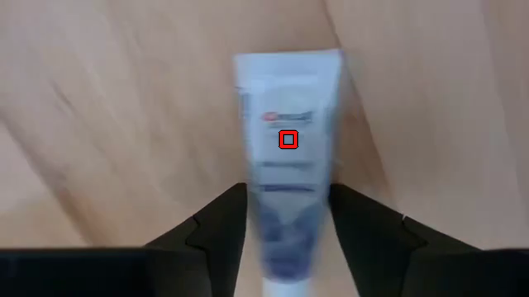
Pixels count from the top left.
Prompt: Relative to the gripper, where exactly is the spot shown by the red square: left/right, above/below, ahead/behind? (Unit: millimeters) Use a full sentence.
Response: The move that takes the tool tip to the spot shown by the red square, in its own frame, is 3 millimeters to the left, 27 millimeters up and 8 millimeters back.

